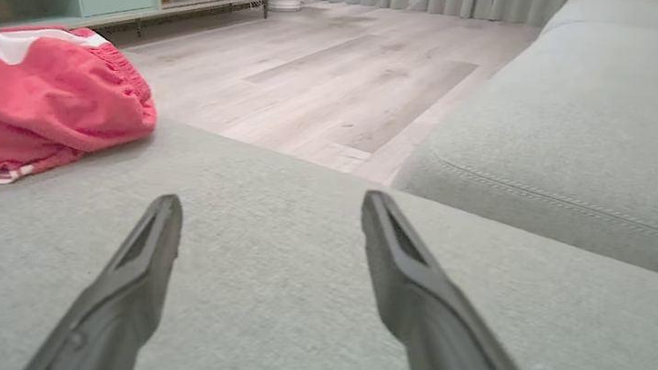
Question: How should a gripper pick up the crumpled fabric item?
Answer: Pinch a raised fold and lift gently

Question: Need depth of the garment at <10, 104> from the camera. Tell me briefly.
Answer: The depth of the garment at <10, 104> is 30.4 cm.

Question: Would you say pixel <208, 3> or pixel <480, 134> is farther from the camera? Answer in a sentence.
Answer: Between pixel <208, 3> and pixel <480, 134>, the greater distance from the camera belongs to pixel <208, 3>.

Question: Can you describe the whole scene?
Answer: Two dark gripper fingers reach over a pale grey upholstered seat, with a crumpled pinkish-red and white piece of clothing lying at the left. Another grey cushioned section is on the right. Beyond them is a pale wood-look floor, with a low cabinet on thin legs and the bottom of a curtain in the background.

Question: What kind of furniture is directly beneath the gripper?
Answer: A light grey sofa

